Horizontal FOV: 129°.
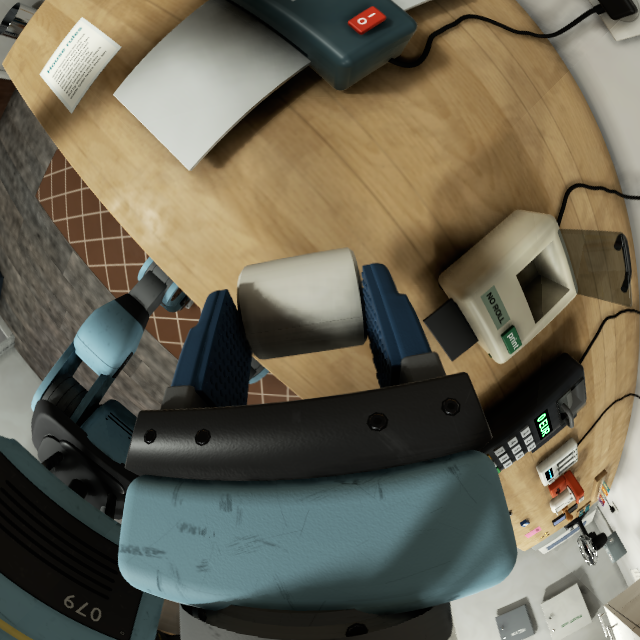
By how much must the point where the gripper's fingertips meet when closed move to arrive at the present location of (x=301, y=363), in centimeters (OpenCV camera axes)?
(-1.4, 5.8, 21.1)

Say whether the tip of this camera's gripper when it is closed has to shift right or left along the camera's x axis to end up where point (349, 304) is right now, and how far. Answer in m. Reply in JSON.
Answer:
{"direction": "right", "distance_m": 0.022}

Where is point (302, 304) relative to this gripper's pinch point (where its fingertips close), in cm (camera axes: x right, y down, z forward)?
(0.1, -0.1, -0.7)

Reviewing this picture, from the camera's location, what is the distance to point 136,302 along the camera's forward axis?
60.2 cm

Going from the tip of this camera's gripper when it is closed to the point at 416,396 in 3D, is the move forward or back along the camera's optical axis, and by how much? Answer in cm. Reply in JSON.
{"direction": "back", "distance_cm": 6.8}

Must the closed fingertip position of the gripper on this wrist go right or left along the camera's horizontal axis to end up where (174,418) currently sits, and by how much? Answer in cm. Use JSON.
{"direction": "left", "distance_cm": 3.1}

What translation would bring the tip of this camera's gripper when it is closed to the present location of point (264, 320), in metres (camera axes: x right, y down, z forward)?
(-0.016, 0.006, -0.005)

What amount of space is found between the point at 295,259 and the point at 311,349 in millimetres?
45

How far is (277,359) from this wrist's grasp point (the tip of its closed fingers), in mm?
219

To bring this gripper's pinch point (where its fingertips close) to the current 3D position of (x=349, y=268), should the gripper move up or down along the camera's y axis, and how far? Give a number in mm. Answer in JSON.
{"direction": "up", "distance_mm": 18}

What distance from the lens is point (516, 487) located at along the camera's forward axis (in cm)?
51.7

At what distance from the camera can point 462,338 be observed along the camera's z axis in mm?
293

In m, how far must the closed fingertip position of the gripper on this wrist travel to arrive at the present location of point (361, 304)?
0.028

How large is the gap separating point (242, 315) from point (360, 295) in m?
0.054

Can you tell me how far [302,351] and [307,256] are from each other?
47 mm

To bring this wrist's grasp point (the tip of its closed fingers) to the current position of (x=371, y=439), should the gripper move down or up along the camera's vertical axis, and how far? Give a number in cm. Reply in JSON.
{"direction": "down", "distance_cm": 3.2}

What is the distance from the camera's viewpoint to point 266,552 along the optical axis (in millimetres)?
42

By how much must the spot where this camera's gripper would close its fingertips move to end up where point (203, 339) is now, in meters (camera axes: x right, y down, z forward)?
(-0.034, 0.013, -0.033)

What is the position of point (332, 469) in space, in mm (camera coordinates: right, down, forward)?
(3, 32, 54)

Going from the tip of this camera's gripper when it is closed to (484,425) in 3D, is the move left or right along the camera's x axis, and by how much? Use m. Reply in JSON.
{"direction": "right", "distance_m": 0.046}
